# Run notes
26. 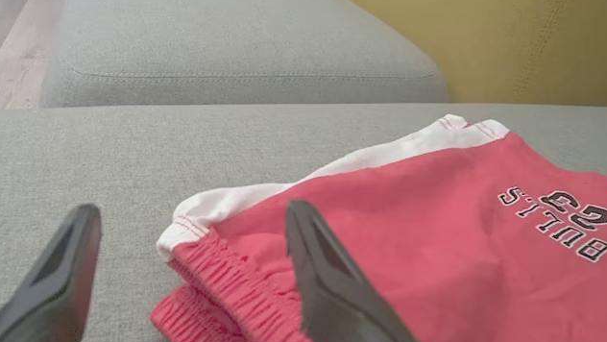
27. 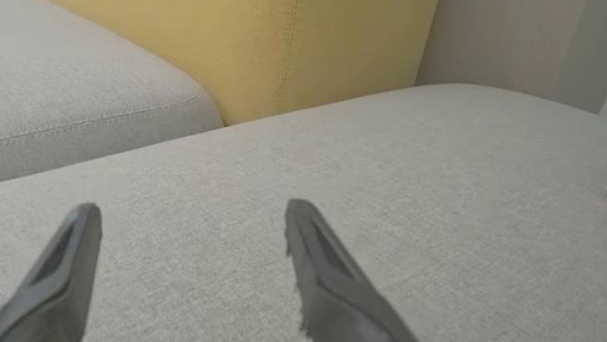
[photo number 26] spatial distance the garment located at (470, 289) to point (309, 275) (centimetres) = 13.1
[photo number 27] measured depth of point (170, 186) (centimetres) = 29.5
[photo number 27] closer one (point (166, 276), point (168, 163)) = point (166, 276)
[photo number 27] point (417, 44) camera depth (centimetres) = 73.8
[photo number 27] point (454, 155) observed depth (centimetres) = 39.3
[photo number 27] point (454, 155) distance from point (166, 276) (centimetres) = 25.7
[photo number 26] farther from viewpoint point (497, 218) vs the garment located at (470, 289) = point (497, 218)
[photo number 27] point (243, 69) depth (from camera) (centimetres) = 62.6
